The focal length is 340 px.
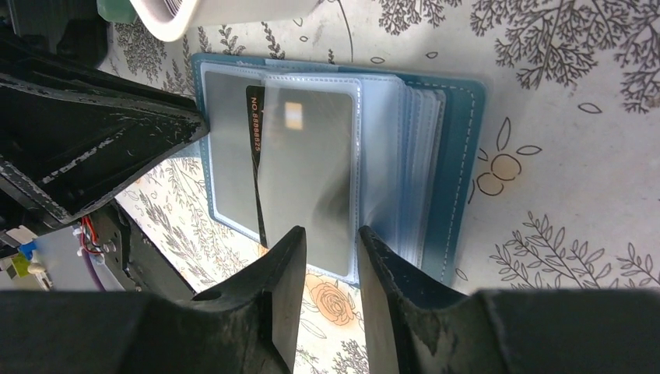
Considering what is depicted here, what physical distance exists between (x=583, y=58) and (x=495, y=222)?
0.058 meters

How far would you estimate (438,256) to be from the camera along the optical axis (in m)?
0.139

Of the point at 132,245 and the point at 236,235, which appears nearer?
the point at 236,235

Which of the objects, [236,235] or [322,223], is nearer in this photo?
[322,223]

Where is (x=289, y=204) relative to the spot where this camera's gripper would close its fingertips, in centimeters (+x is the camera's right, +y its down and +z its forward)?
(-2.1, -1.2, 1.8)

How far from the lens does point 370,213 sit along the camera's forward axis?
0.142 metres

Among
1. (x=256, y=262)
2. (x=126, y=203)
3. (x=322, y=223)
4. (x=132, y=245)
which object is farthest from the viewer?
(x=132, y=245)

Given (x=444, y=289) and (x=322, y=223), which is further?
(x=322, y=223)

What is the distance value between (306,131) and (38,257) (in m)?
0.785

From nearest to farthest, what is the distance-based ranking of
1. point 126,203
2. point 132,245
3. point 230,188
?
point 230,188
point 126,203
point 132,245

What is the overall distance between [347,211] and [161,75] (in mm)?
161

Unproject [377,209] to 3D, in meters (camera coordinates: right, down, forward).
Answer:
(0.018, 0.008, 0.139)

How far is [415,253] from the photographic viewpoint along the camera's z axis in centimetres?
14.2

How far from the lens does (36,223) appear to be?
0.487 ft

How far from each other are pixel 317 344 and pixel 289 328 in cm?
12.6

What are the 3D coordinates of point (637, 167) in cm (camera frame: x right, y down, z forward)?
(8.6, -0.6, 9.4)

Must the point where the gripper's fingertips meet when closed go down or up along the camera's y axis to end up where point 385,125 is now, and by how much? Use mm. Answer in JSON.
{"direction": "up", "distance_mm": 43}

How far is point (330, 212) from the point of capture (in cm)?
15.3

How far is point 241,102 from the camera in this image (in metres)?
0.177

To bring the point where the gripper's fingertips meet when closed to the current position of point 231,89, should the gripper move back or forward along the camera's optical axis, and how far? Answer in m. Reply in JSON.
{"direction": "forward", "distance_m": 0.029}

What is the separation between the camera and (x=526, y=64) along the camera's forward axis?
0.334ft

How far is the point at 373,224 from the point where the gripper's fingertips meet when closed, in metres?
0.019

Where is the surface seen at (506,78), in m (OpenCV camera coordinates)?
(0.055, -0.036, 0.106)

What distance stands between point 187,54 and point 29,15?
0.319 ft

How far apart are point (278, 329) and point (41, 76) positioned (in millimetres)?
146

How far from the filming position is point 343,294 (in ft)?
0.595

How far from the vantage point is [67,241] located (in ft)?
1.599
